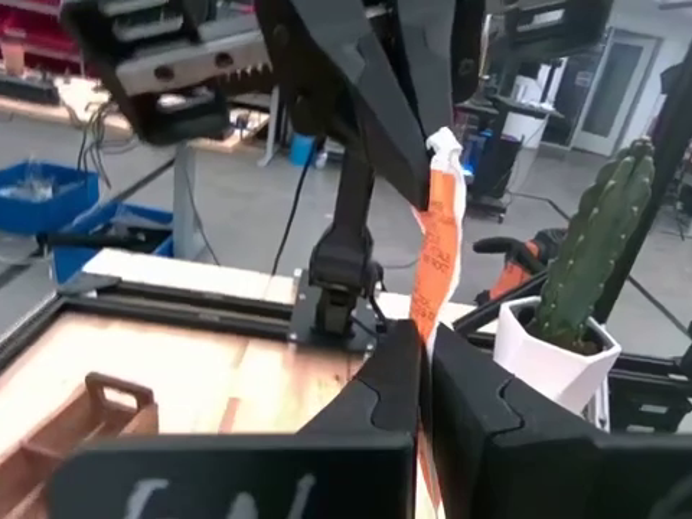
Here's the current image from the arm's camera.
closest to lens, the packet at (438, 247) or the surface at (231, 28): the packet at (438, 247)
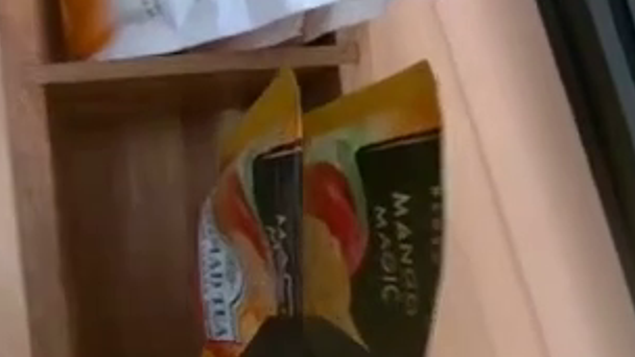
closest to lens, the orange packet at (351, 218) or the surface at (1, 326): the orange packet at (351, 218)
